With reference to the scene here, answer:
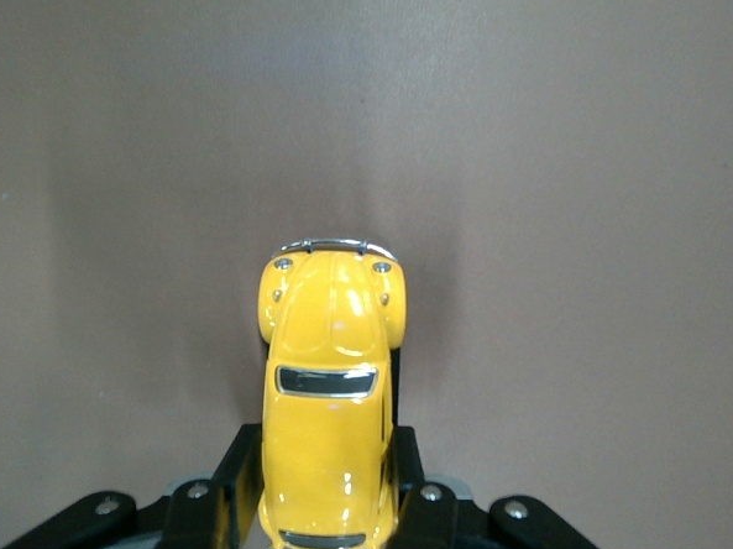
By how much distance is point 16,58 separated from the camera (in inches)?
6.19

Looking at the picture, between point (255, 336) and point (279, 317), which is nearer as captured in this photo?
point (279, 317)

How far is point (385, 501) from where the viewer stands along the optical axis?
0.14 m

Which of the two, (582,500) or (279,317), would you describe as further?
(582,500)

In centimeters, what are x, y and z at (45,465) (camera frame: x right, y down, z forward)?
(-11.3, 6.7, 16.4)

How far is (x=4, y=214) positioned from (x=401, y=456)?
6.03 inches

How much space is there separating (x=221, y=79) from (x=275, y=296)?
76 mm

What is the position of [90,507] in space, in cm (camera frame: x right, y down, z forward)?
(-6.2, 5.2, 10.5)

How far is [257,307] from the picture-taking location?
166 millimetres

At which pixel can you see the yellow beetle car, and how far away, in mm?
(329, 414), 137 mm

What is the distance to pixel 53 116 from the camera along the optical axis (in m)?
0.16

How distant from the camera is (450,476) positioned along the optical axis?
0.564ft

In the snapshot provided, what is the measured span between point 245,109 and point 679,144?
6.07 inches

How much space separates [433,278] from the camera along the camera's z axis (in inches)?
6.67

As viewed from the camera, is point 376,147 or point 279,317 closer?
point 279,317

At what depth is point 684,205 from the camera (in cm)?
17.3

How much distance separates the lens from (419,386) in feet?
0.56

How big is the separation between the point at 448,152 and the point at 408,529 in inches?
4.71
